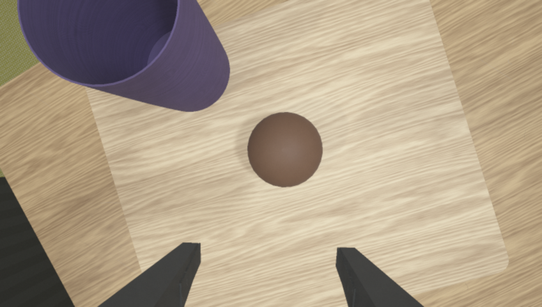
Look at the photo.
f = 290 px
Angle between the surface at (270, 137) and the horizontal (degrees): 25 degrees
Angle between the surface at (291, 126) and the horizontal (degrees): 37 degrees
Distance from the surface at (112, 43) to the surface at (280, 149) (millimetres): 164 millimetres
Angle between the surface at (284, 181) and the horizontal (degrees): 55 degrees
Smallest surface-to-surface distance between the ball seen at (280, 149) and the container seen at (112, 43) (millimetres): 50 millimetres
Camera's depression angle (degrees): 86 degrees
